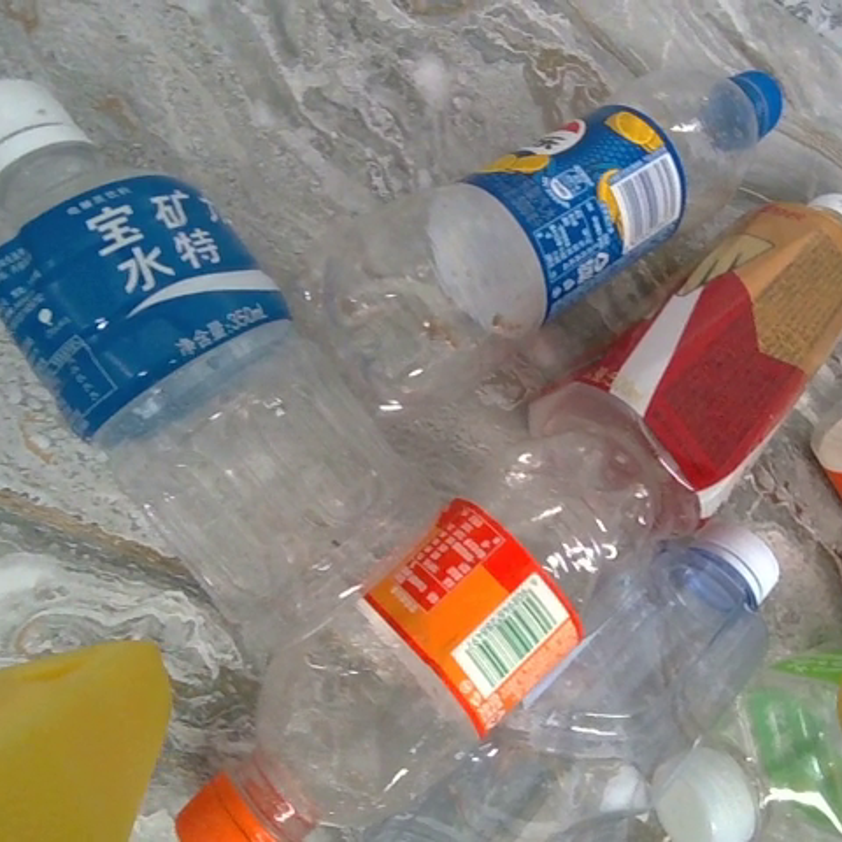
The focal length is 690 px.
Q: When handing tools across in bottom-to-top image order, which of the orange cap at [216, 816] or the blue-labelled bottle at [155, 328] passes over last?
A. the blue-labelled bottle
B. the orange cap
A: A
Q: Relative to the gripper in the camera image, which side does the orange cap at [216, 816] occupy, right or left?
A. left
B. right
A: A
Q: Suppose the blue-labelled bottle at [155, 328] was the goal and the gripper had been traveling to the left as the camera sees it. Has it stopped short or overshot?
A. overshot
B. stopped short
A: B
